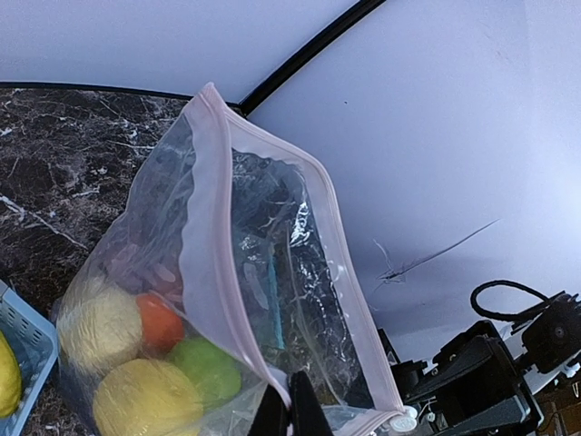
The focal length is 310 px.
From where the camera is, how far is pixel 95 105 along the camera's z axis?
0.429m

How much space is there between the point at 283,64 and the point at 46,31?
0.593 m

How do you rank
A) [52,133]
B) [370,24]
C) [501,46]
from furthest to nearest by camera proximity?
[370,24]
[501,46]
[52,133]

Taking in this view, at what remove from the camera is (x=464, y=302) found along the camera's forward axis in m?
0.653

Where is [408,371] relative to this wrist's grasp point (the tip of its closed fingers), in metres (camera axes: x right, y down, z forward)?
(0.237, 0.235, 0.418)

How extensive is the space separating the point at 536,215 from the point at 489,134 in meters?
0.212

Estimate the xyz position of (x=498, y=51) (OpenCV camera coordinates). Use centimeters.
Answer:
(48.8, -37.9, 51.3)

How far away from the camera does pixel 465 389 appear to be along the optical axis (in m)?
0.186

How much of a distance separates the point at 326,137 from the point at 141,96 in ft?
1.500

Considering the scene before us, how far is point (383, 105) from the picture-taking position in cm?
68.4

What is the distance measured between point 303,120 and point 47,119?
2.001 ft

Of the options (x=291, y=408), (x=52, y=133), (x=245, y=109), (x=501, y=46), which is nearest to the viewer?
(x=291, y=408)

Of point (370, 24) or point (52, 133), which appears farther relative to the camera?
point (370, 24)

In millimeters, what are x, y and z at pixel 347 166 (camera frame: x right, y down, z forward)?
(161, -131, 758)

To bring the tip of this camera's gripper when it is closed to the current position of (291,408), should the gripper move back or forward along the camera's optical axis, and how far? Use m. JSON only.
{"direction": "back", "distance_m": 0.020}

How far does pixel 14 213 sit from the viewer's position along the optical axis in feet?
0.880

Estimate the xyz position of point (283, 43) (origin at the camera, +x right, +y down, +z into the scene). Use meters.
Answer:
(0.002, -0.429, 0.678)

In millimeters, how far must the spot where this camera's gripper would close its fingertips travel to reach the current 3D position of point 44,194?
378

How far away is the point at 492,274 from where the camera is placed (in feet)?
2.002

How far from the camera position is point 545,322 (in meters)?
0.142

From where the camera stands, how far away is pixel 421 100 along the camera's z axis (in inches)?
25.00

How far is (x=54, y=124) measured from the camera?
355 mm

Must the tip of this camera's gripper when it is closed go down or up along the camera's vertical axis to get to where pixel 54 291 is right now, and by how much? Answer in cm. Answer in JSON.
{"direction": "down", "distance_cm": 2.5}

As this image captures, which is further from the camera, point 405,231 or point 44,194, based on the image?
point 405,231

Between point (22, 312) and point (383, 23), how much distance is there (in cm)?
85.4

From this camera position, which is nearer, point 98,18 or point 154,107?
point 98,18

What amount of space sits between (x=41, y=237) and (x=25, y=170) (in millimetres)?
96
